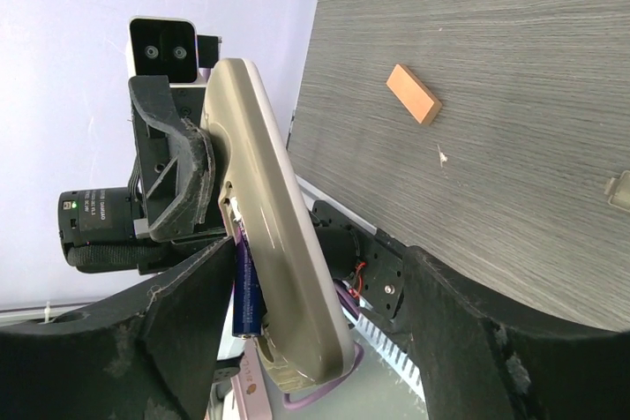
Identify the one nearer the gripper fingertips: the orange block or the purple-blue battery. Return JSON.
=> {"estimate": "purple-blue battery"}
